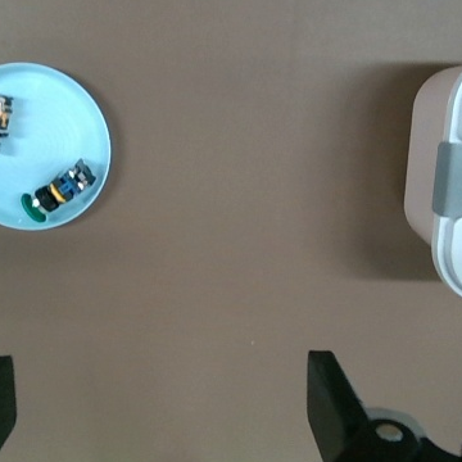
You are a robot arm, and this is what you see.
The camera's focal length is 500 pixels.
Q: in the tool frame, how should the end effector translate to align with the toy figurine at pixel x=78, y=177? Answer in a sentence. I'd say 116 millimetres to the left and 28 millimetres up.
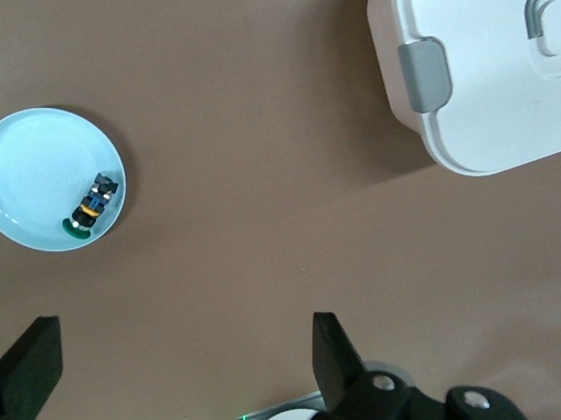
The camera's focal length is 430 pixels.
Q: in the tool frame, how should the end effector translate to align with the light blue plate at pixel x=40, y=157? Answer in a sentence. I'd say 210 millimetres to the left and 35 millimetres up.
